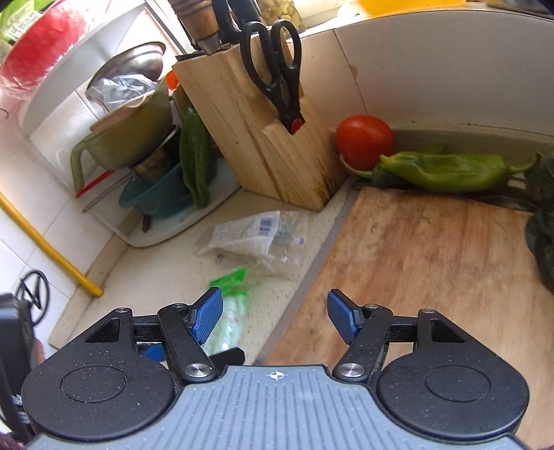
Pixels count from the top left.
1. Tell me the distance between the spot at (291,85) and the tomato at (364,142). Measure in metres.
I'd say 0.089 metres.
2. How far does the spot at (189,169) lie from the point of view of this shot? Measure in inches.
The depth is 13.7 inches.
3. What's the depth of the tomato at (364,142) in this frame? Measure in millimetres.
Close to 233 millimetres.
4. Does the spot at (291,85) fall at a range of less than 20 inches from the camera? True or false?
True
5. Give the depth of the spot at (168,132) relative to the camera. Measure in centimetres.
That's 37.6 centimetres.
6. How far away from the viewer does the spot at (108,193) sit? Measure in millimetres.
Estimated at 416 millimetres.
